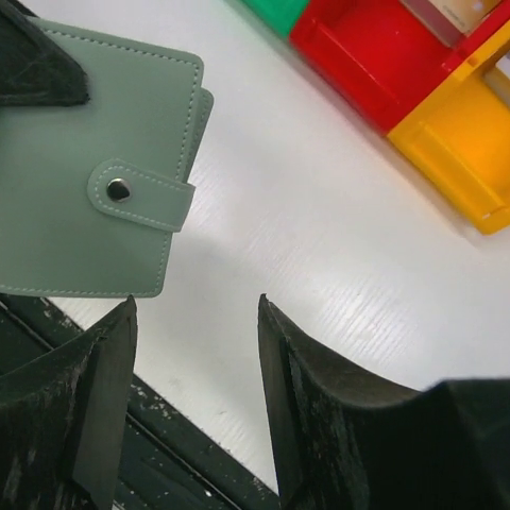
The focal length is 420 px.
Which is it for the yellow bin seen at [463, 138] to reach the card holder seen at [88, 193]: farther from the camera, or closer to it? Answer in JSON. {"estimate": "closer"}
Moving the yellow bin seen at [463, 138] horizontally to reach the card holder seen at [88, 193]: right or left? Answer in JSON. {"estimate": "left"}
